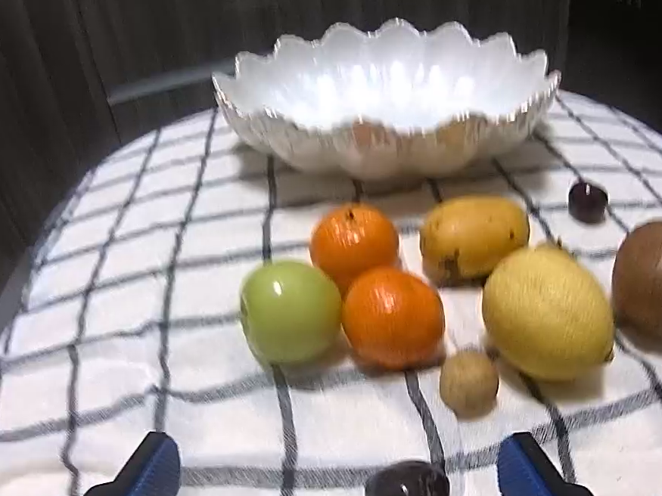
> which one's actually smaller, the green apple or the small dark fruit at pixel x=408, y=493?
The small dark fruit
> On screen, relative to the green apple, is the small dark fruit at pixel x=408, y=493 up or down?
Down
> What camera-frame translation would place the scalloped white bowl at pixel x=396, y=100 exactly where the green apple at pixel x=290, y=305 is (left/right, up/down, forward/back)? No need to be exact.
8 centimeters to the left / 21 centimeters down / 24 centimeters back
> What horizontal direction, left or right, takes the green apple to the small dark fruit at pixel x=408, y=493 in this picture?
Right
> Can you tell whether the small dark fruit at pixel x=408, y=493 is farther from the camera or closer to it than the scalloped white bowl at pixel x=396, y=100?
Closer
